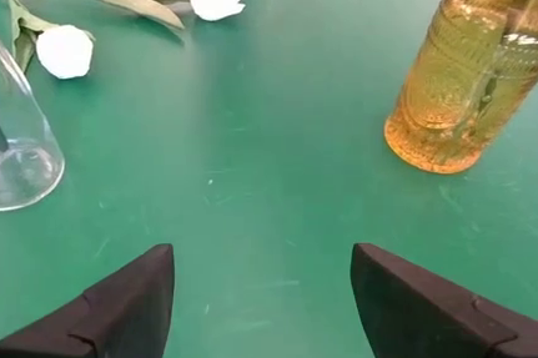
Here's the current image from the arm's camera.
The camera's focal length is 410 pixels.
Query: Relative to the gripper's current aim, how far over and up or down is the amber vase, in inches?
Result: right by 4.7 inches and up by 1.6 inches
Query: the depth at the amber vase, in inches?
Result: 8.1 inches
